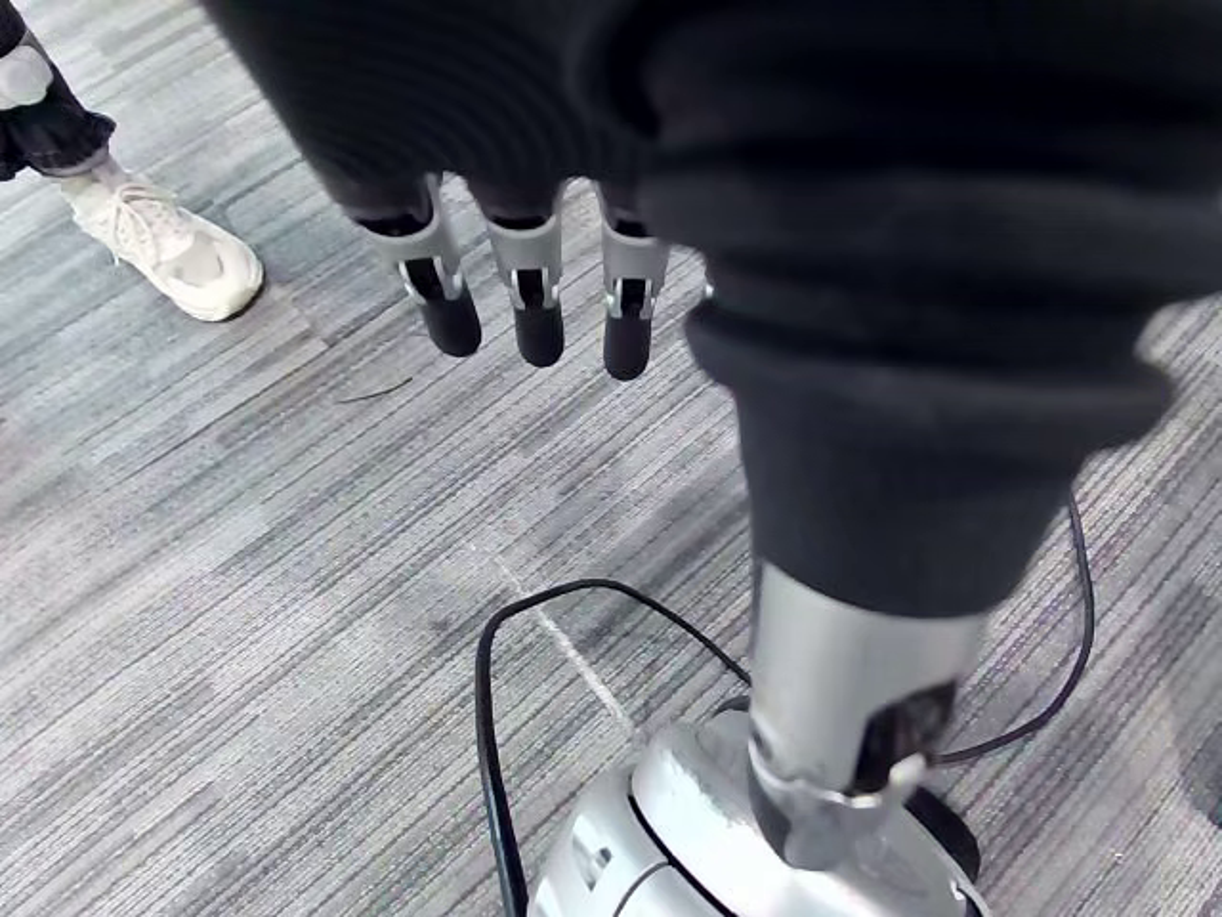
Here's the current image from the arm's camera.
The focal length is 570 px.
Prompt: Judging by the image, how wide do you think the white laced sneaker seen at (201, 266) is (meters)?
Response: Edge to edge, the white laced sneaker seen at (201, 266) spans 0.082 m.

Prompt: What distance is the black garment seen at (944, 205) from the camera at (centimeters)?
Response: In camera coordinates, the black garment seen at (944, 205) has a depth of 5.1 cm.

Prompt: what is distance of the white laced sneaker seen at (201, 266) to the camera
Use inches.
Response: The white laced sneaker seen at (201, 266) lies at roughly 24.5 in from the camera.

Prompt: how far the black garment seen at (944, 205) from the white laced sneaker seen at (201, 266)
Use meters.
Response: Going straight from the black garment seen at (944, 205) to the white laced sneaker seen at (201, 266) covers 0.779 m.

